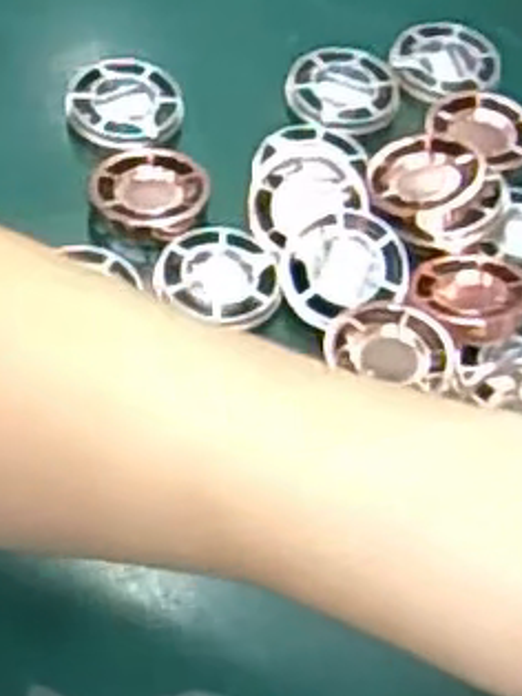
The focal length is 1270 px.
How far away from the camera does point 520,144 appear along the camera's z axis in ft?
1.519

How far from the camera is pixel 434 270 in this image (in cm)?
42.0

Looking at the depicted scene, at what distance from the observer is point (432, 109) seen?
1.550 ft

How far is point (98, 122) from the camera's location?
447 millimetres

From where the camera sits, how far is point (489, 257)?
16.77 inches

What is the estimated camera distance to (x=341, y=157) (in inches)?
17.43

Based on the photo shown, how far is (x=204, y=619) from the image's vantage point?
0.340 metres

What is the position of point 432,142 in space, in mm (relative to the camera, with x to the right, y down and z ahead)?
(57, -68, 441)

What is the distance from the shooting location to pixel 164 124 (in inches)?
17.73

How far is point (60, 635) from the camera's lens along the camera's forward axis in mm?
326

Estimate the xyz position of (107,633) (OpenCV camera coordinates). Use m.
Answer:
(-0.041, 0.075, 0.330)

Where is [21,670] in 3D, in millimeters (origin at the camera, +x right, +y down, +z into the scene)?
(-62, 83, 319)
